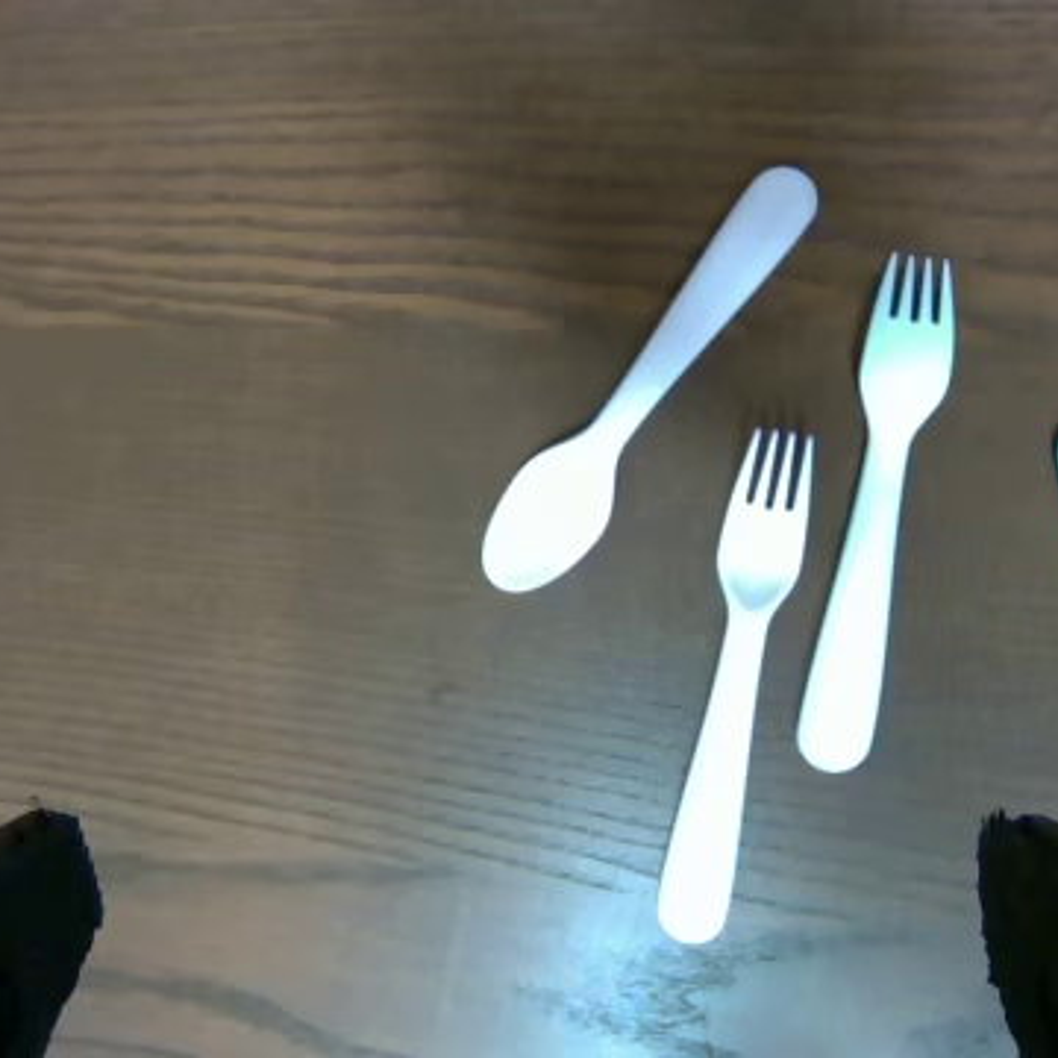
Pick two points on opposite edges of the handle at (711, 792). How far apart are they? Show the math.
Actual span: about 10.6 cm
Endpoints: (687, 942), (742, 612)
Span in the image = sqrt((742 - 687)^2 + (942 - 612)^2) = 335 px
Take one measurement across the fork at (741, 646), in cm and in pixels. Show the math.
Actual span: about 16.3 cm
Endpoints: (683, 941), (784, 434)
Span in the image = sqrt((784 - 683)^2 + (941 - 434)^2) = 517 px
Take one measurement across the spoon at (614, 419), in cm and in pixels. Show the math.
Actual span: about 16.2 cm
Endpoints: (501, 590), (783, 167)
Span in the image = sqrt((783 - 501)^2 + (590 - 167)^2) = 508 px
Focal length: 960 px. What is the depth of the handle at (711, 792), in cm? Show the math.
Depth = focal length * actual span / span in the image = 960 * 10.6 / 335 = 30.4 cm
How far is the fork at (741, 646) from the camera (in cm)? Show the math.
Depth = focal length * actual span / span in the image = 960 * 16.3 / 517 = 30.3 cm
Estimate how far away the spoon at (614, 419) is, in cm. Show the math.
Depth = focal length * actual span / span in the image = 960 * 16.2 / 508 = 30.6 cm
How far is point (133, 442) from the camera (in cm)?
34.2
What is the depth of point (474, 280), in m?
0.32
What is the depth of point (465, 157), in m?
0.32
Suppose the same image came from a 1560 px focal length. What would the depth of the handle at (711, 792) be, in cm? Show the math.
Depth = focal length * actual span / span in the image = 1560 * 10.6 / 335 = 49.4 cm
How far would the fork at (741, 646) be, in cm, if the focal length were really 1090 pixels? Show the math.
Depth = focal length * actual span / span in the image = 1090 * 16.3 / 517 = 34.4 cm
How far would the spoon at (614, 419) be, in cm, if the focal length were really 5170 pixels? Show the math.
Depth = focal length * actual span / span in the image = 5170 * 16.2 / 508 = 164.9 cm
